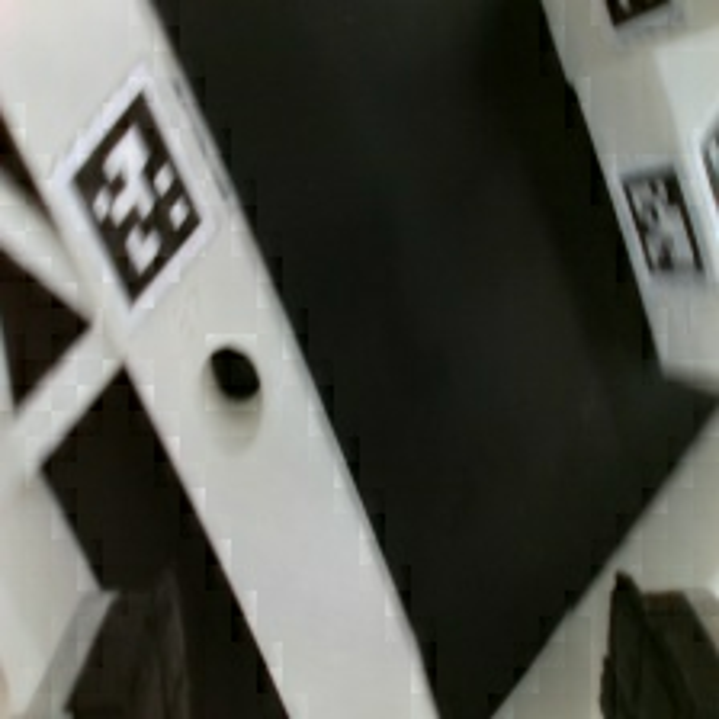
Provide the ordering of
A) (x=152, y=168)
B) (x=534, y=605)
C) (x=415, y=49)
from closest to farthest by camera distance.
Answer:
(x=152, y=168)
(x=415, y=49)
(x=534, y=605)

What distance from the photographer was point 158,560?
150 mm

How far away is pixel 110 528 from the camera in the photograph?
0.147m

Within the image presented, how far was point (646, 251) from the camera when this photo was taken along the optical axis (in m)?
0.157

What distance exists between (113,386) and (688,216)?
0.161 m

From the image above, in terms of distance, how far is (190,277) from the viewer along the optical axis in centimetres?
11.6

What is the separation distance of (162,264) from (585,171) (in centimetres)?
12.6

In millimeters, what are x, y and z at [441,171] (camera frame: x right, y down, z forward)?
(23, -31, 153)

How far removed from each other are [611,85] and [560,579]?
3.55 inches

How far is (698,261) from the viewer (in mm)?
141

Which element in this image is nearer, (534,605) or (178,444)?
(178,444)

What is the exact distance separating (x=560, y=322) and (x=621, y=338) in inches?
0.87

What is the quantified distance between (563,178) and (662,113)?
3.1 cm

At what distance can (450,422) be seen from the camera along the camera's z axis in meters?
0.161

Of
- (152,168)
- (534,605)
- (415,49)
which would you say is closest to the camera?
(152,168)

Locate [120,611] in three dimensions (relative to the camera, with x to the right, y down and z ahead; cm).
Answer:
(-3.6, 2.1, 7.4)

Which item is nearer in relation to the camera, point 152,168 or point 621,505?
point 152,168

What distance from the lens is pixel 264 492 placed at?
0.407 ft

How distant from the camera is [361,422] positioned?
15.6 centimetres

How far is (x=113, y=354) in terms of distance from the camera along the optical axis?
123mm

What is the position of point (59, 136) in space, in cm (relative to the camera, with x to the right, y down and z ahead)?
(-6.6, -2.6, 11.0)

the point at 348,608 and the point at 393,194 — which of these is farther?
the point at 393,194
